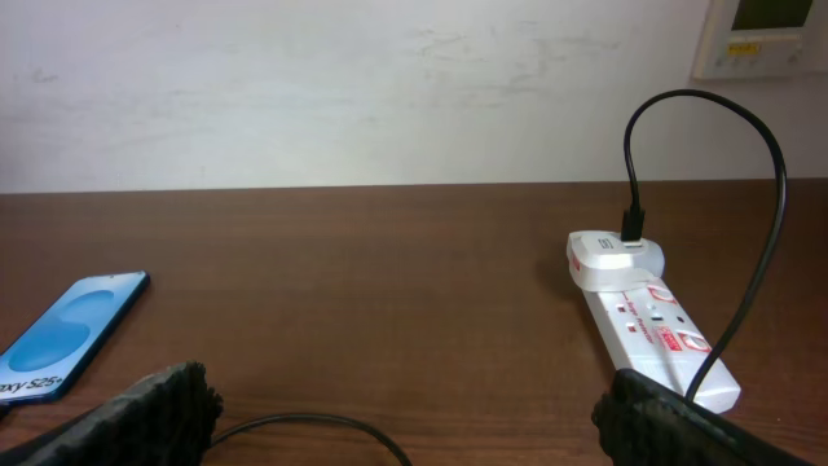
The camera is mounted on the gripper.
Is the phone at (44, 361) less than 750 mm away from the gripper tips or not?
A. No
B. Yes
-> B. Yes
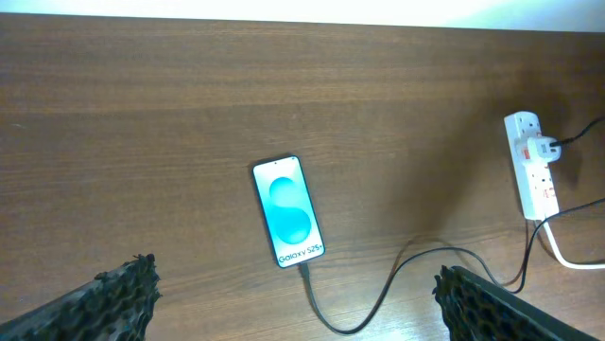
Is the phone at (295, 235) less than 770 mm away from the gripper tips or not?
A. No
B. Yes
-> B. Yes
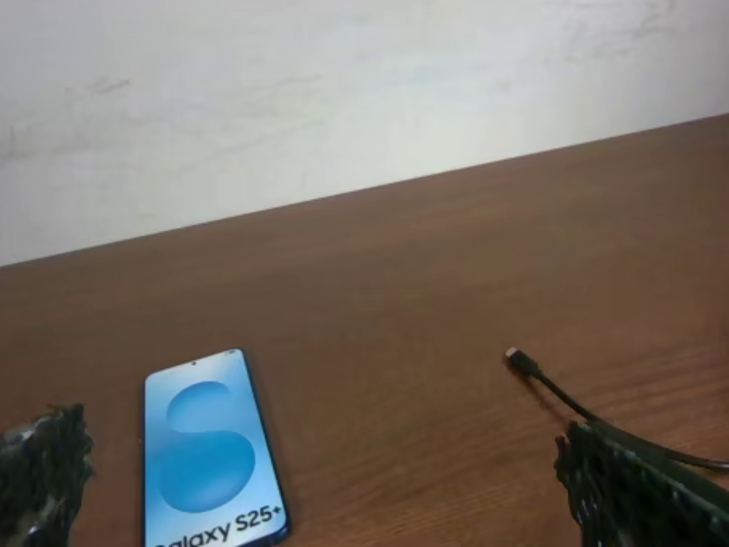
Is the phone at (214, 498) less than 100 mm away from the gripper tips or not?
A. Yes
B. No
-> B. No
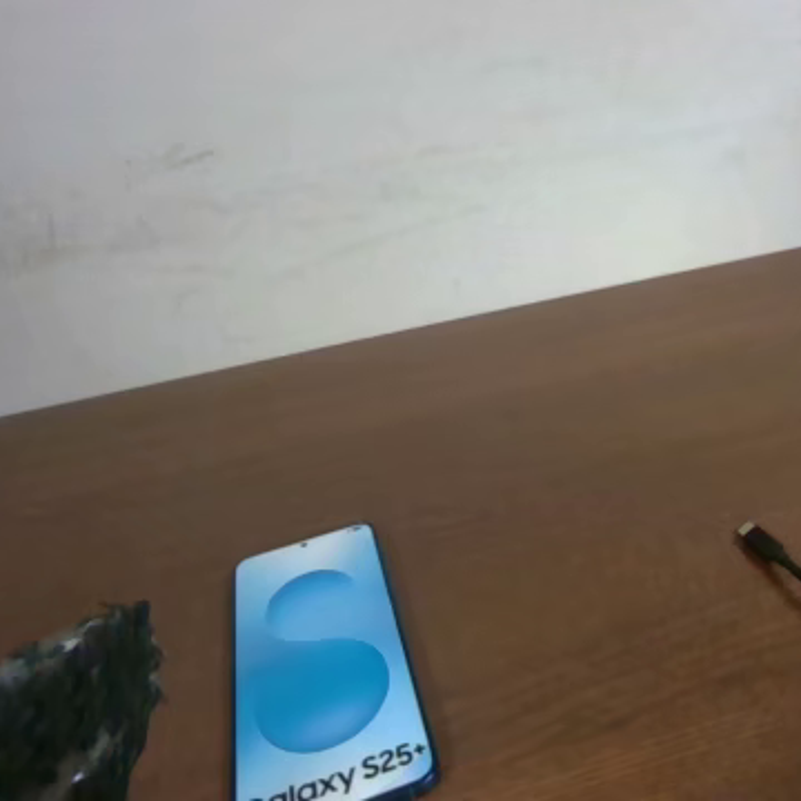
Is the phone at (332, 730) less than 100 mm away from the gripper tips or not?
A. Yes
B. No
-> B. No
